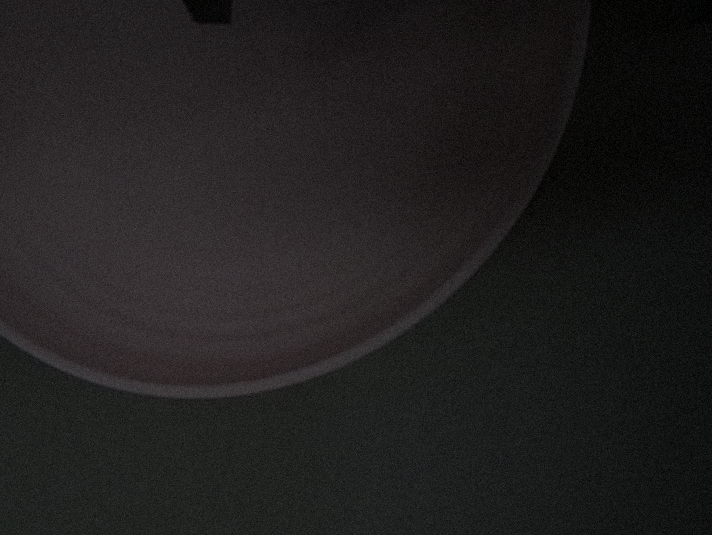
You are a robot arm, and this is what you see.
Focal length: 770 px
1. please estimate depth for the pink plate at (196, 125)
Around 22 cm.
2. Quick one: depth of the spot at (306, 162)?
21 cm, roughly.
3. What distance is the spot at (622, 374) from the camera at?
It's 19 cm away.
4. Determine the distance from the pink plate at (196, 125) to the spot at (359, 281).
It comes to 7 cm.
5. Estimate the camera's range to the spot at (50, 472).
Maybe 23 cm.
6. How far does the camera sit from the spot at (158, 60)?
It's 22 cm away.
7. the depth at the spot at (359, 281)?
About 20 cm from the camera.
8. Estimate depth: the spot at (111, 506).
Close to 23 cm.
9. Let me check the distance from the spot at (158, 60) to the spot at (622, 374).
My estimate is 16 cm.
